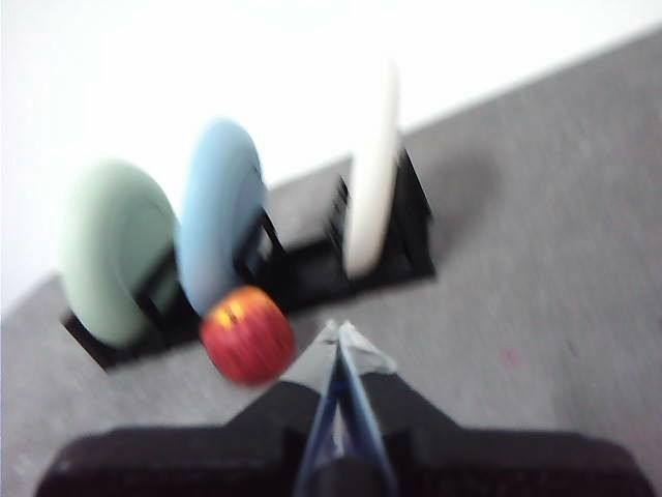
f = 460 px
true distance the spot at pixel <80, 400> to the spot at pixel <81, 422> (m) ... 0.046
closest between the spot at pixel <80, 400> and the spot at pixel <35, 317> ... spot at pixel <80, 400>
the spot at pixel <581, 425> to the spot at pixel <604, 134> straight line (m) ... 0.357
the spot at pixel <581, 425> z-depth (m) ... 0.251
